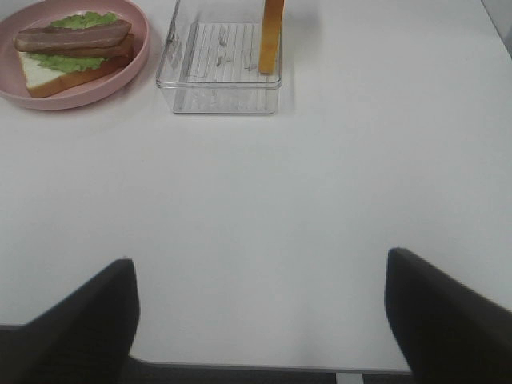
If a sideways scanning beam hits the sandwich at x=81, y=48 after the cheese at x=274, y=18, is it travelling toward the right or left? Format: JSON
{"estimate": "left"}
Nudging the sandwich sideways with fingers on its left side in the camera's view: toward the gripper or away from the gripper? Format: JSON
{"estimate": "toward the gripper"}
